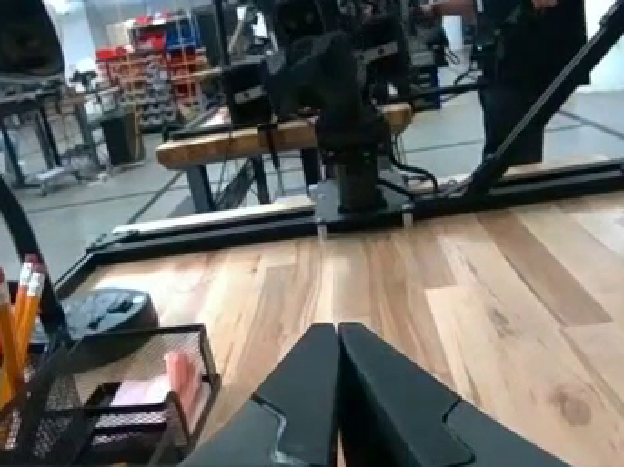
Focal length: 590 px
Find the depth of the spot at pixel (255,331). The camera is separated from the spot at pixel (255,331) by 21.1 in.
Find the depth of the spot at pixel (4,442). The camera is separated from the spot at pixel (4,442) by 11.8 in.
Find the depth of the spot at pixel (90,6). The camera is separated from the spot at pixel (90,6) by 184.6 in.
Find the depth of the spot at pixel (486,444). The camera is separated from the spot at pixel (486,444) by 2.5 in.
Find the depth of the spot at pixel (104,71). The camera is separated from the spot at pixel (104,71) by 189.4 in.
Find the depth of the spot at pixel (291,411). The camera is separated from the spot at pixel (291,411) by 2.7 in.
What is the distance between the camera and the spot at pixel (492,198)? The camera is separated from the spot at pixel (492,198) by 29.2 in.
